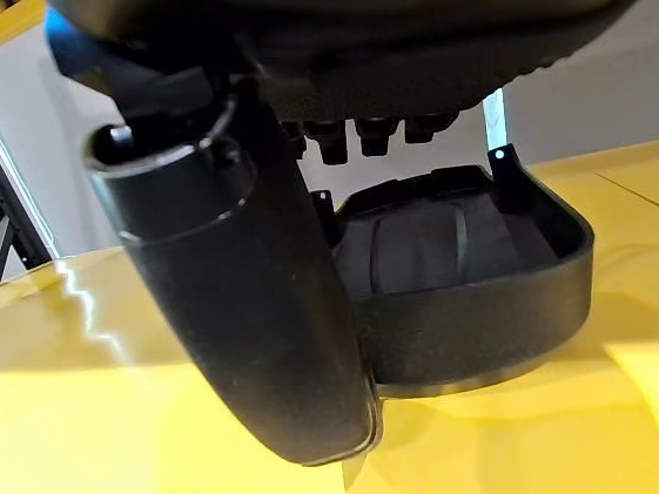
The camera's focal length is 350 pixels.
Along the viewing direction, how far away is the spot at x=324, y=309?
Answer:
The camera is 6.9 centimetres from the spot at x=324, y=309.
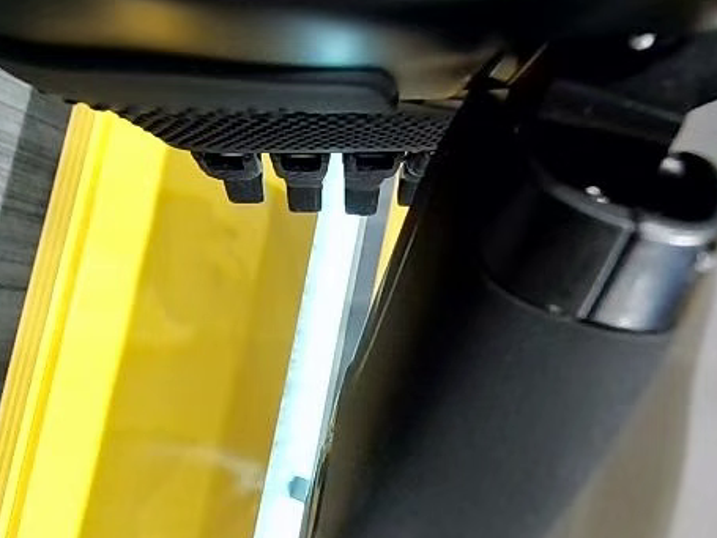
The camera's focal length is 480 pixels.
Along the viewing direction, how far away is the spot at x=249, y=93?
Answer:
The camera is 6.6 centimetres from the spot at x=249, y=93.
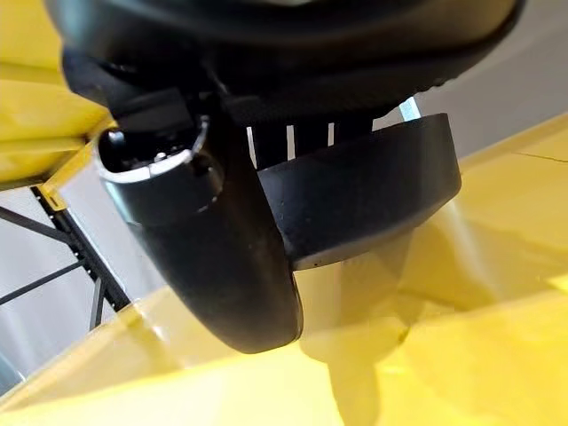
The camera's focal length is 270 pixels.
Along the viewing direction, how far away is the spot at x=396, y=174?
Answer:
The camera is 8.3 centimetres from the spot at x=396, y=174.
